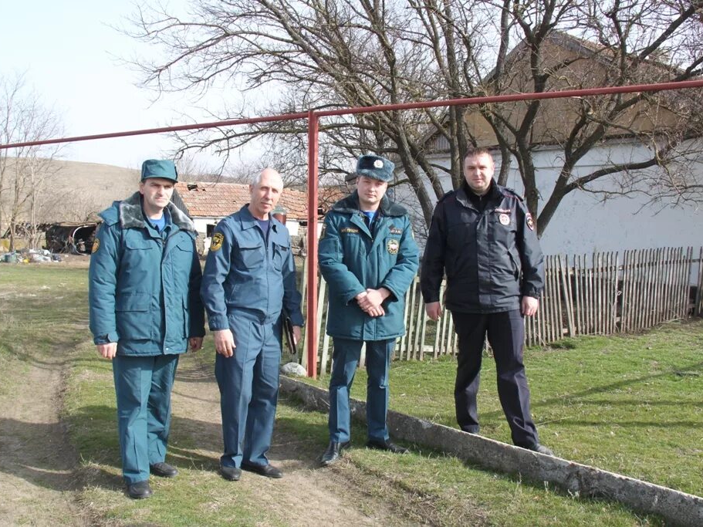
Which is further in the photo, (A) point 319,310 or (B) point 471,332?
(A) point 319,310

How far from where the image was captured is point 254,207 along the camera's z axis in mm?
4323

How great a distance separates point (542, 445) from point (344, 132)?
7.98m

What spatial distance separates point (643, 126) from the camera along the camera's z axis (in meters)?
11.8

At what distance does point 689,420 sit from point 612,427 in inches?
28.5

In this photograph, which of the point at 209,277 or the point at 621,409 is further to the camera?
the point at 621,409

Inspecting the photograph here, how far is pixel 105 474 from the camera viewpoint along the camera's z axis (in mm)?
4334

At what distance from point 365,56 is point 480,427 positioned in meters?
7.16

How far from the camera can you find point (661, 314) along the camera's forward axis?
42.5ft

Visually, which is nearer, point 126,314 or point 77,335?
point 126,314

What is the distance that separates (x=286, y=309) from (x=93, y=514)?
1.60 m

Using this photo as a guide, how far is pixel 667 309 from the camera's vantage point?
43.0ft

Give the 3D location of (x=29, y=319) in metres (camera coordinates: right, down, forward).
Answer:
(-5.15, 0.89, 11.40)

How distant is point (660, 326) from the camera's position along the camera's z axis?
1259cm

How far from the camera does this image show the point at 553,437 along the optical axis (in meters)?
4.96

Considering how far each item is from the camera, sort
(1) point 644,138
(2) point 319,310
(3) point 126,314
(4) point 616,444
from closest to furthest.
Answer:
1. (3) point 126,314
2. (4) point 616,444
3. (2) point 319,310
4. (1) point 644,138

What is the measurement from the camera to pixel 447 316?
9205 millimetres

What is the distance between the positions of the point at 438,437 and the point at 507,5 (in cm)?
795

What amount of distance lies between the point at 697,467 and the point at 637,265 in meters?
8.50

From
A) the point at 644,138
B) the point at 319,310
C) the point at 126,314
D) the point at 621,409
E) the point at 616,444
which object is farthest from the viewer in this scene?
the point at 644,138

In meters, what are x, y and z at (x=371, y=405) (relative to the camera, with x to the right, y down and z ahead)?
(0.13, 0.94, 4.68)

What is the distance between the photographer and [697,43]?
9680 millimetres

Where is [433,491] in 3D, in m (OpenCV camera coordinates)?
(0.46, 1.27, 3.94)
